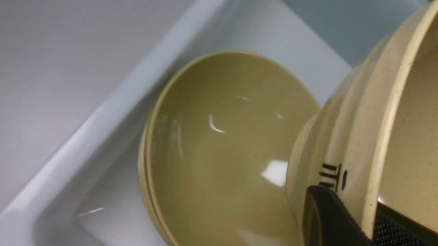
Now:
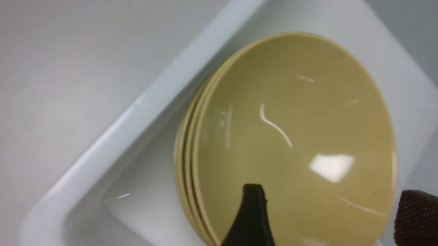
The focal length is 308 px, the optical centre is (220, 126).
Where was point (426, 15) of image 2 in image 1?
[354, 32]
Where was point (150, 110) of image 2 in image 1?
[108, 122]
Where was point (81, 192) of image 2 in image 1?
[50, 196]
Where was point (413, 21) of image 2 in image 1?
[345, 38]
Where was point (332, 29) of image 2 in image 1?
[276, 50]
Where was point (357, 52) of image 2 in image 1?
[300, 69]
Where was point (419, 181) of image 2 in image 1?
hidden
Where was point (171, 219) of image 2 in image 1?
[141, 229]
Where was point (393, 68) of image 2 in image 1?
[334, 80]
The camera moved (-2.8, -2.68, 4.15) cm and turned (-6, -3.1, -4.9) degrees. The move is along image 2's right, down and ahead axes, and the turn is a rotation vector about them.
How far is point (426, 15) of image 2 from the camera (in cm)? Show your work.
Same point in image 1: (354, 32)
Lens distortion: small
With the camera's turn undone = (354, 32) rotated by (6, 3.1, 4.9) degrees = (389, 6)
Disparity in x = 389 - 426 = -37 px
Pixels from centre = 389 - 220 = 169 px
Depth = (focal length * move right - pixels from centre * move ahead) / disparity = (308 * (-2.8) - 169 * 4.15) / (-37) = (-862.4 - 701.35) / (-37) = -1563.75 / (-37) = 42.3 cm
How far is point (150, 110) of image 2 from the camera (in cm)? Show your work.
Same point in image 1: (108, 122)
Lens distortion: small
With the camera's turn undone = (108, 122) rotated by (6, 3.1, 4.9) degrees = (128, 81)
Disparity in y = 81 - 110 = -29 px
Pixels from centre = 81 - 126 = -45 px
Depth = (focal length * move down - pixels from centre * move ahead) / disparity = (308 * (-2.68) - (-45) * 4.15) / (-29) = (-825.44 - (-186.75)) / (-29) = -638.69 / (-29) = 22.0 cm
